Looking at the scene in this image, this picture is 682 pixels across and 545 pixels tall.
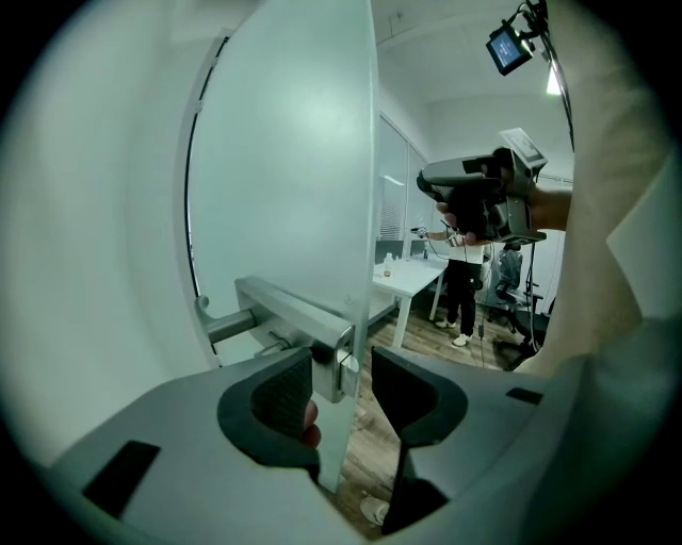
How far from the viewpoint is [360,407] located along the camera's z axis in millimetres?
847

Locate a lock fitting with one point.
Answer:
(333,350)

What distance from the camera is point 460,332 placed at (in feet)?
4.81

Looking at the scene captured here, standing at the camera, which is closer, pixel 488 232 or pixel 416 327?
pixel 488 232

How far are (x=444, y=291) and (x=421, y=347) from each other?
1127 millimetres

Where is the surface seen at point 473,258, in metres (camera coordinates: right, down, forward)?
(1.207, -0.121, 1.228)

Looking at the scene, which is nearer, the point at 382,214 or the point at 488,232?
the point at 488,232

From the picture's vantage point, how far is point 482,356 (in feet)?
3.93

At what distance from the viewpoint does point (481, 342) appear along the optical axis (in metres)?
1.39

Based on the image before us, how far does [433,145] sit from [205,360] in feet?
12.99

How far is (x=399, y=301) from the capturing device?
217.1 centimetres

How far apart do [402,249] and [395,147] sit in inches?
47.84

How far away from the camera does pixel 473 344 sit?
1384 millimetres

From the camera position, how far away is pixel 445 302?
7.031 ft

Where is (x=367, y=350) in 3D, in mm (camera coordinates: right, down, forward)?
(237, 740, 1393)

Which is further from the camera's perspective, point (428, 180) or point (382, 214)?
point (382, 214)

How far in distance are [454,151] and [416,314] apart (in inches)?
109.62

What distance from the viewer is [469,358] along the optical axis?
1.21 m
